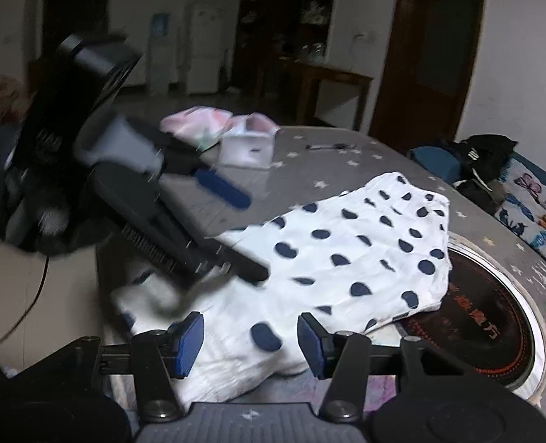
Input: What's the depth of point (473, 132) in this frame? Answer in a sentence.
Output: From where the picture was taken, point (473, 132) is about 1.87 m away.
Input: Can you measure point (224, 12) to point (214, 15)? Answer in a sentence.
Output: The distance from point (224, 12) to point (214, 15) is 0.26 m.
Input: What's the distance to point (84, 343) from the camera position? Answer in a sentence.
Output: The camera sees point (84, 343) at a depth of 0.08 m.
